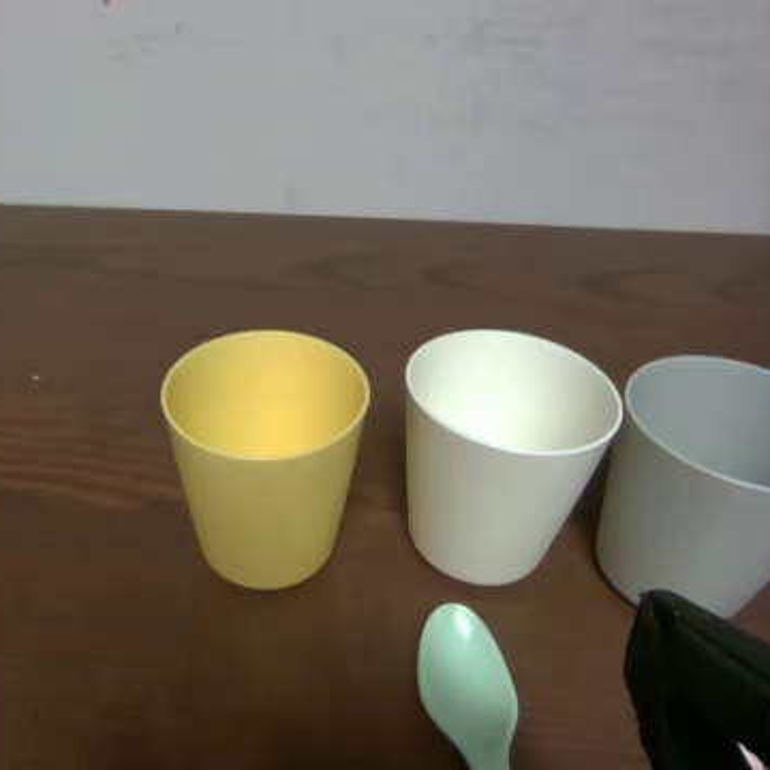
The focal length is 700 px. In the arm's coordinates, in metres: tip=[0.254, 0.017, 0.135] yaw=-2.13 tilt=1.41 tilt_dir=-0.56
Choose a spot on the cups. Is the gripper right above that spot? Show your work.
Cups: at (514, 482)
Where the gripper would land: below the image
Gap right in the image ≈ 0.081 m
Gap up in the image ≈ 0.113 m
Image right, in the arm's axes = (cos(yaw), sin(yaw)) = (cos(-2.13), sin(-2.13)) = (-0.531, -0.848)
Image up, in the arm's axes = (-sin(yaw), cos(yaw)) = (0.848, -0.531)
Move = gap right · image right + gap up · image up = 0.081 · (-0.531, -0.848) + 0.113 · (0.848, -0.531) = (0.053, -0.129) m
New position = tip + move = (0.254, 0.017) + (0.053, -0.129) = (0.307, -0.112) m
Distance to move = √(0.053² + (-0.129)²) = 0.139 m
Lined up (within 0.02 m)? 0.139 ≥ 0.02, so no
